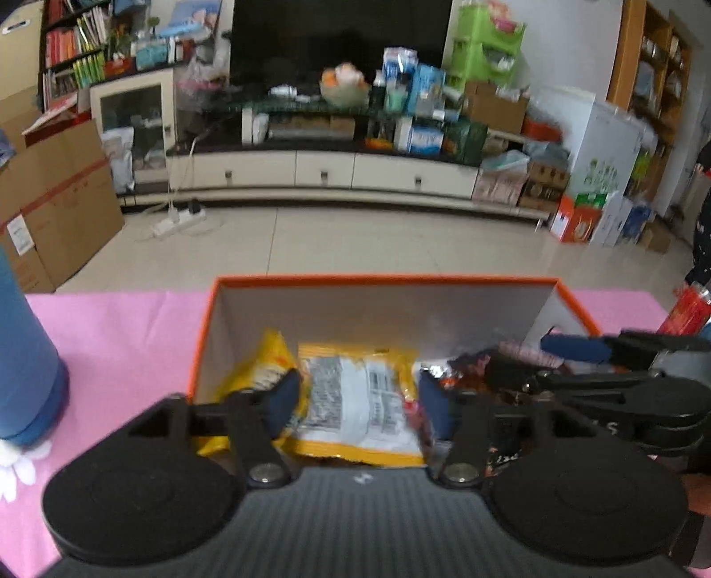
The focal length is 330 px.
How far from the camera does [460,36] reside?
1314mm

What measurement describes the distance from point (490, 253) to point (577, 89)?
1.08 metres

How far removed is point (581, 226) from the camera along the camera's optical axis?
4.867 feet

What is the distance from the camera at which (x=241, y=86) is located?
124.1 cm

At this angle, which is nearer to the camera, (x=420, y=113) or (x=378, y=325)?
(x=378, y=325)

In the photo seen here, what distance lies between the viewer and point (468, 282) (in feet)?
0.80

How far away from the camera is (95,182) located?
0.95 meters

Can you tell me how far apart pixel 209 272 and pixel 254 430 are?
41.24 inches

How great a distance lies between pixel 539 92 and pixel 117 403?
2.20 metres

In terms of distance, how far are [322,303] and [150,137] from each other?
5.051 feet

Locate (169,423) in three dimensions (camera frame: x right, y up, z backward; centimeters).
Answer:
(-5.6, -3.7, -7.7)

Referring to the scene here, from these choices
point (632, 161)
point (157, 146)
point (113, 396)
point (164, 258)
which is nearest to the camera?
point (113, 396)

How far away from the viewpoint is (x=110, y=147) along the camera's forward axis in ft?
3.41

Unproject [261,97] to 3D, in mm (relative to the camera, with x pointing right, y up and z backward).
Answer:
(-459, 866, -1215)

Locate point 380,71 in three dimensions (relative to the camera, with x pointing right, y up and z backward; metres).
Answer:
(0.065, 1.000, -1.240)

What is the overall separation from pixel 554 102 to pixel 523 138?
426 mm

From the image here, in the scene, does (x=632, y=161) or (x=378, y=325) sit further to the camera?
(x=632, y=161)

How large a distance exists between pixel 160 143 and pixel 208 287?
85.9 centimetres

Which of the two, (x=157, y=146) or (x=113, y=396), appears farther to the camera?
(x=157, y=146)

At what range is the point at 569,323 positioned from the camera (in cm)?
25.0

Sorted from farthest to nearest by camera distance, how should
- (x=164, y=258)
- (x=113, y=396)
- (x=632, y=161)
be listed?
(x=632, y=161) → (x=164, y=258) → (x=113, y=396)

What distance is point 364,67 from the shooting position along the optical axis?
1280 millimetres

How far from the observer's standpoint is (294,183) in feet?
4.29
